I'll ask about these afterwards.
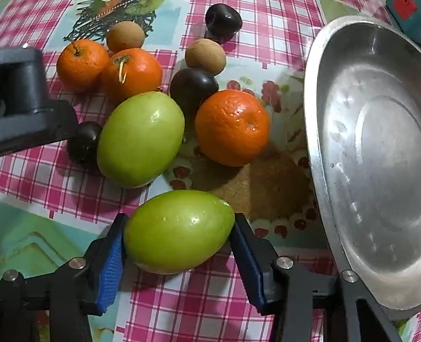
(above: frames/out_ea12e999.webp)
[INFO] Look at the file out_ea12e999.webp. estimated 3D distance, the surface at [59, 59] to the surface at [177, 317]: 175 millimetres.
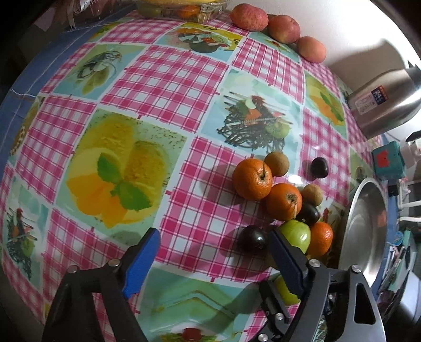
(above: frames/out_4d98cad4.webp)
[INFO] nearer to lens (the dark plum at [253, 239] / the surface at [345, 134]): The dark plum at [253, 239].
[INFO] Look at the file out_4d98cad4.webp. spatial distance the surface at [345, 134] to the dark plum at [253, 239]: 271 millimetres.
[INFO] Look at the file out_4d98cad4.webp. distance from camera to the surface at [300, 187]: 171 millimetres.
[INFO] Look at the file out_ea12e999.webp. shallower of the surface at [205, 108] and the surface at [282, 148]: The surface at [205, 108].
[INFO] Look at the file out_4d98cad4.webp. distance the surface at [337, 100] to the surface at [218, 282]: 394 millimetres.
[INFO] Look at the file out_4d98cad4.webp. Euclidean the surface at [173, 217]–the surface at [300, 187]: 143 millimetres.
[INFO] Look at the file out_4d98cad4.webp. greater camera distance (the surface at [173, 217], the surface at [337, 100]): The surface at [337, 100].
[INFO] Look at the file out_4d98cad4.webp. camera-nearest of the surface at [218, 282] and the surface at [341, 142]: The surface at [218, 282].
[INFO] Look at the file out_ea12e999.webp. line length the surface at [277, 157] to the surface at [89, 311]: 125 millimetres.
